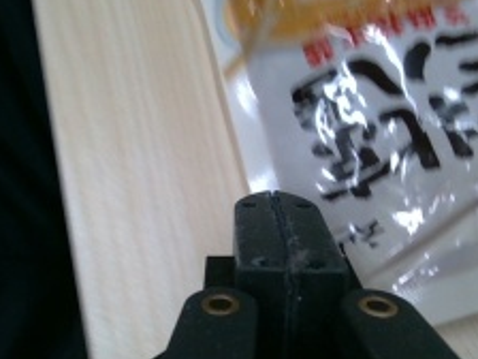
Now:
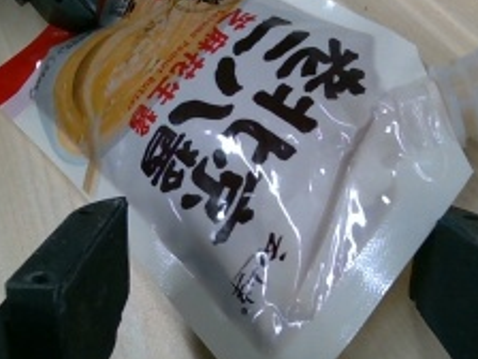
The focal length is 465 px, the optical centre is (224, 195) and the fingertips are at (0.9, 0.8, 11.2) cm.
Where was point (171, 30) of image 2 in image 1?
out of view
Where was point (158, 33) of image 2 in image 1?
out of view
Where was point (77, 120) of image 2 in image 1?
[252, 7]
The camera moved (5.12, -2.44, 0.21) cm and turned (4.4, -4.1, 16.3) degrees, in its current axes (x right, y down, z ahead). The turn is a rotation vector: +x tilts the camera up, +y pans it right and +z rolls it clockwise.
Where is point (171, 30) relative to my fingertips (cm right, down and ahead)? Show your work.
Match in image 1: out of view, so can't triangulate
Depth ≈ 13.3 cm
Right of the camera = (x - centre x) × depth / focal length = (171 - 224) × 13.3 / 465 = -1.5 cm
Down from the camera = (y - centre y) × depth / focal length = (30 - 195) × 13.3 / 465 = -4.7 cm
Offset = (right, down, depth) - fingertips = (-1.5, -4.7, 13.3) - (0.9, 0.8, 11.2) = (-2.4, -5.5, 2.1) cm
Would the fingertips close on that exact spot? no
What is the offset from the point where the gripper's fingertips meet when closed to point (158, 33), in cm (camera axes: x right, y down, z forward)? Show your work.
Match in image 1: out of view, so can't triangulate
Depth ≈ 13.4 cm
Right of the camera = (x - centre x) × depth / focal length = (158 - 224) × 13.4 / 465 = -1.9 cm
Down from the camera = (y - centre y) × depth / focal length = (33 - 195) × 13.4 / 465 = -4.7 cm
Offset = (right, down, depth) - fingertips = (-1.9, -4.7, 13.4) - (0.9, 0.8, 11.2) = (-2.8, -5.5, 2.2) cm
Would the fingertips close on that exact spot? no
